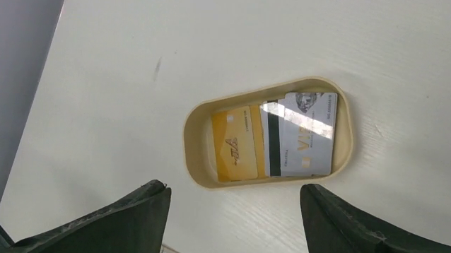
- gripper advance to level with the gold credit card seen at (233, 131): 17 centimeters
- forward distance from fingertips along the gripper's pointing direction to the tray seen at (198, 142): 17 centimeters
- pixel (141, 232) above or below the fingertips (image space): below
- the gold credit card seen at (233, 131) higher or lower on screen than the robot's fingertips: higher
